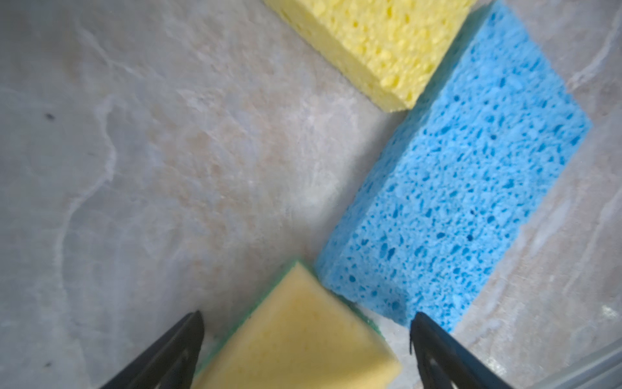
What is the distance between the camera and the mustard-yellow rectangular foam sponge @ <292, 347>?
86 mm
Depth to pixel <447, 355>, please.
72 mm
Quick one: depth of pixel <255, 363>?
84 mm
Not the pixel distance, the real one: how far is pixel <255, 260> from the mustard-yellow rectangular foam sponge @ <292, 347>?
36 mm
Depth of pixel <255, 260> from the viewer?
97 mm
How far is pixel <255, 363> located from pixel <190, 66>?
106 mm
